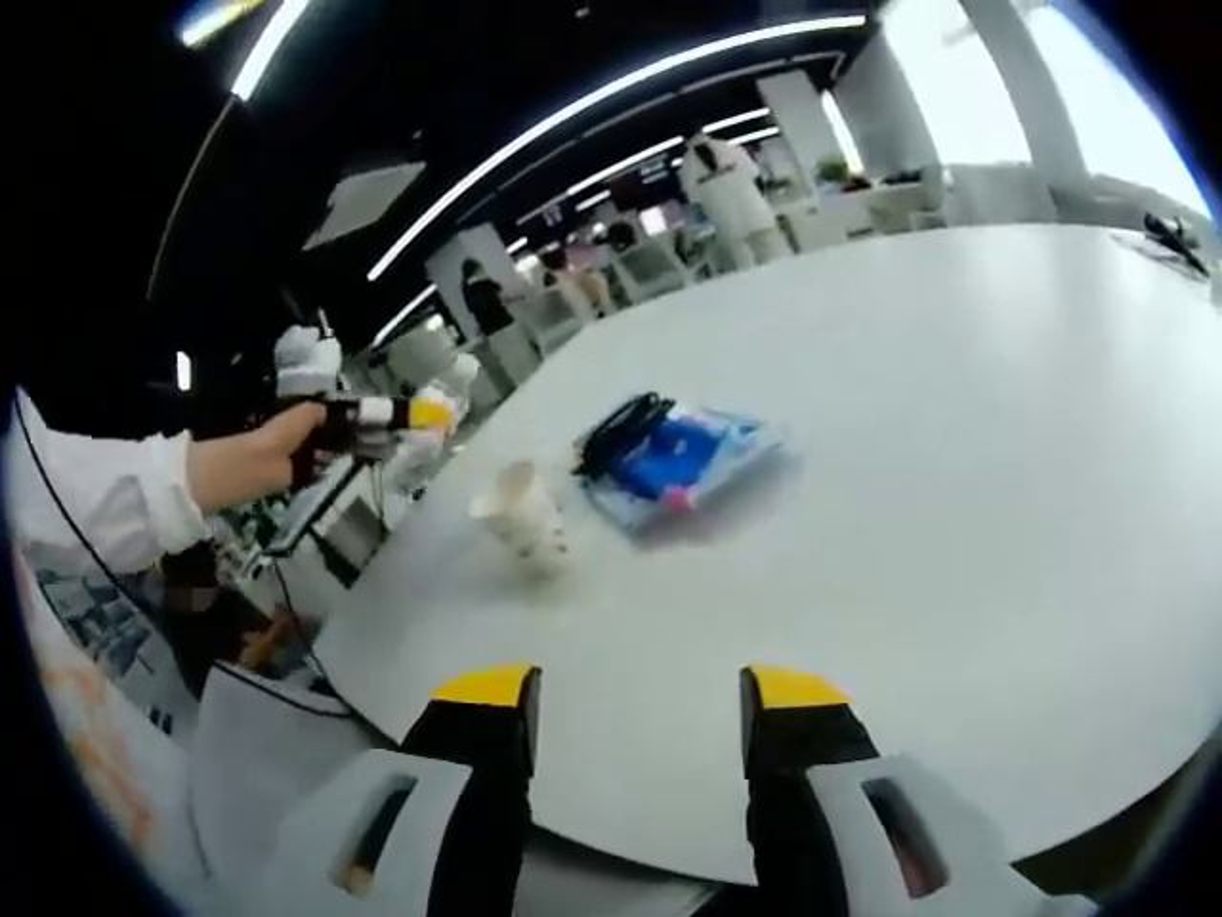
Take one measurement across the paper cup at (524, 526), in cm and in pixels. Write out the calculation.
Physical span: about 5.1 cm
Endpoints: (504, 544), (553, 501)
Span in the image = sqrt((553 - 504)^2 + (544 - 501)^2) = 65 px
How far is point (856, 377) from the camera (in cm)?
35.8
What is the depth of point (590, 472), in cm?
41.1
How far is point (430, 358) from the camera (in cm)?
465.7
